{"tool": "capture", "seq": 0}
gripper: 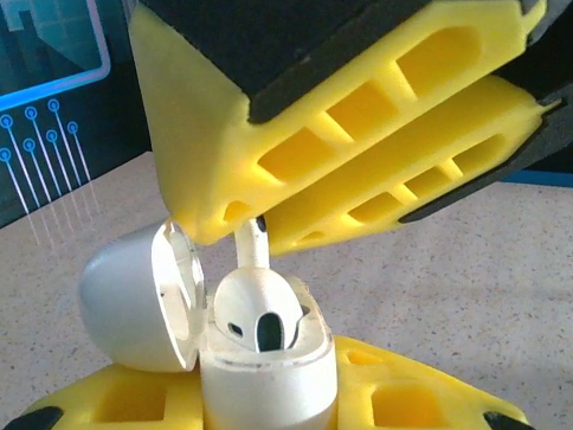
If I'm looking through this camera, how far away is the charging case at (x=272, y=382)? Approximately 0.060 meters.
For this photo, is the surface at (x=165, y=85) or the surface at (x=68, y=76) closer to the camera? The surface at (x=165, y=85) is the nearer one.
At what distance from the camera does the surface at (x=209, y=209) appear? I'd estimate 0.073 meters.
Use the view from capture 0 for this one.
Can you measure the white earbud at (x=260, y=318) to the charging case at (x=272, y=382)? They're about 0.008 meters apart.
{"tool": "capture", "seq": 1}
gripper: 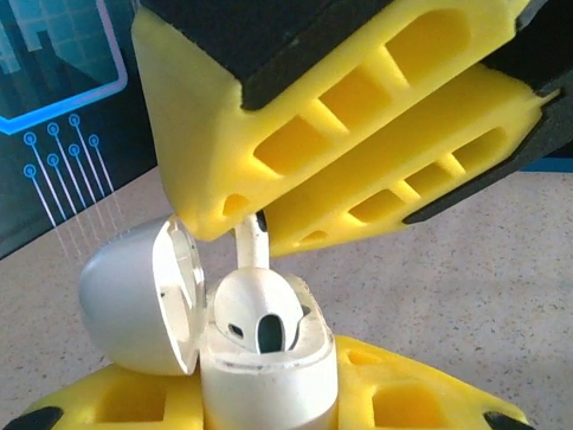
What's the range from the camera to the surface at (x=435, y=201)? Roughly 0.099 meters.
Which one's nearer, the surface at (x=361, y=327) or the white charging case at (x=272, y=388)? The white charging case at (x=272, y=388) is the nearer one.
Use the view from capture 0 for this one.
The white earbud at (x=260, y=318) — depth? It's 0.064 meters away.
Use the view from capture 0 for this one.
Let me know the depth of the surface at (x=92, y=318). Roughly 0.064 meters from the viewpoint.
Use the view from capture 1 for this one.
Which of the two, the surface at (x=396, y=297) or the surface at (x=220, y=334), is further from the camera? My answer is the surface at (x=396, y=297).
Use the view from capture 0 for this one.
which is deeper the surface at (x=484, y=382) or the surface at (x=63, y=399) The surface at (x=484, y=382) is further away.
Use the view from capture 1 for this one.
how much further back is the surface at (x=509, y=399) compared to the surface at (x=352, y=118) It's 0.213 meters deeper.
